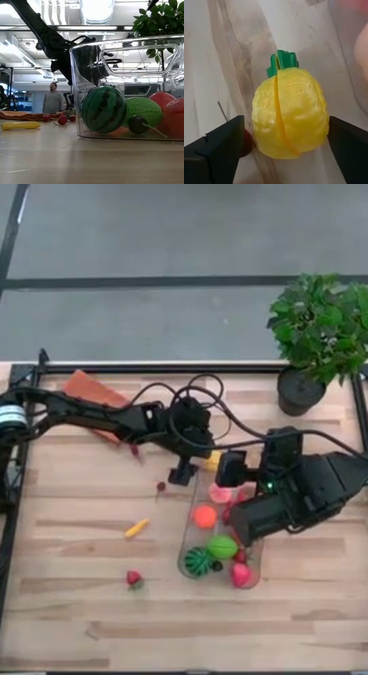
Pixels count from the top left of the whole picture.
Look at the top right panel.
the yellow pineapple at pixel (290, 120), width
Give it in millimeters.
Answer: 43
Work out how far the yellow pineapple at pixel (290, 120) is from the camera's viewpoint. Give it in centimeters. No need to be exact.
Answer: 9
